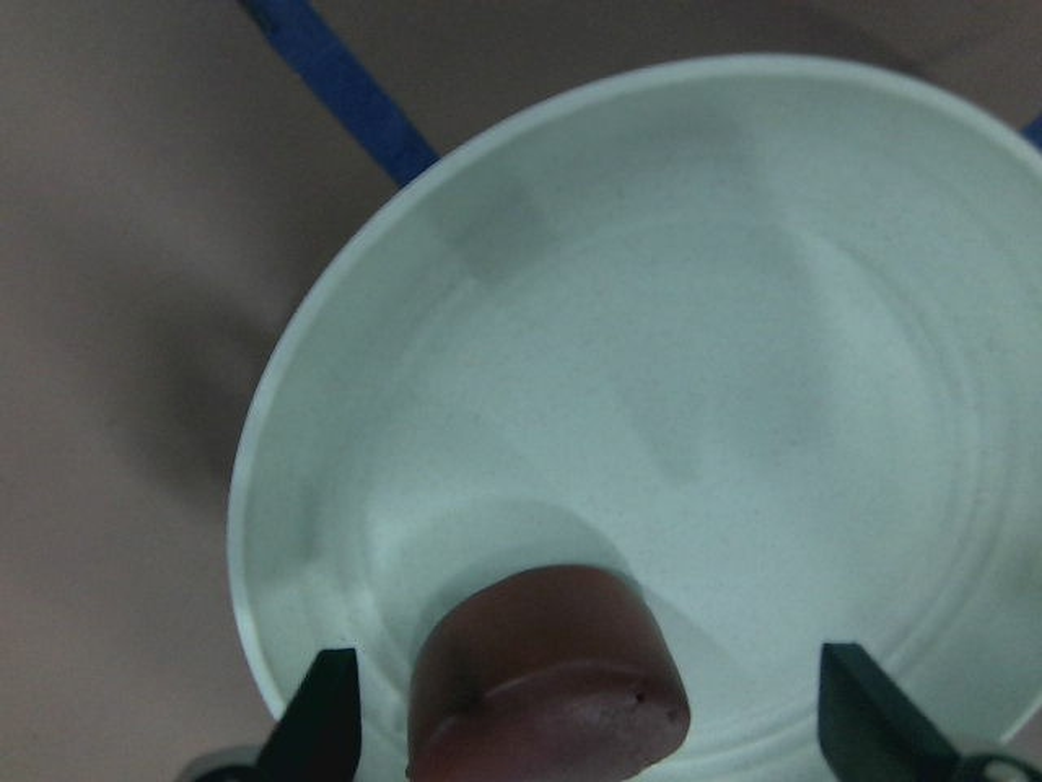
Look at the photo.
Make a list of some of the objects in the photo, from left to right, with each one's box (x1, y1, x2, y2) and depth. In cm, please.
- white plate: [230, 55, 1042, 782], 16.7 cm
- blue tape strip: [239, 0, 438, 186], 13.8 cm
- reddish brown object: [409, 565, 690, 782], 14.9 cm

